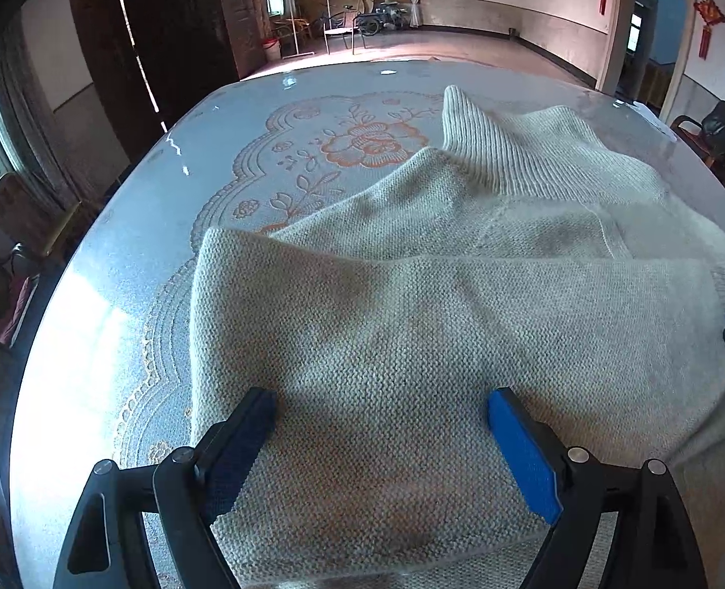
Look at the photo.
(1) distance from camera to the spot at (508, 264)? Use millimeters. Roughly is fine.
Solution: roughly 155 mm
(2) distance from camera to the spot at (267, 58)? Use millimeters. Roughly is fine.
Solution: roughly 3601 mm
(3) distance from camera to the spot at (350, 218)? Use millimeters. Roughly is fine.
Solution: roughly 194 mm
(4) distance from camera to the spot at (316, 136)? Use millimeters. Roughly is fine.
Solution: roughly 267 mm
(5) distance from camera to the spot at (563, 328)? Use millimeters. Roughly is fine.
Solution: roughly 126 mm
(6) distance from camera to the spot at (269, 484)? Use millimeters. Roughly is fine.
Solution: roughly 98 mm
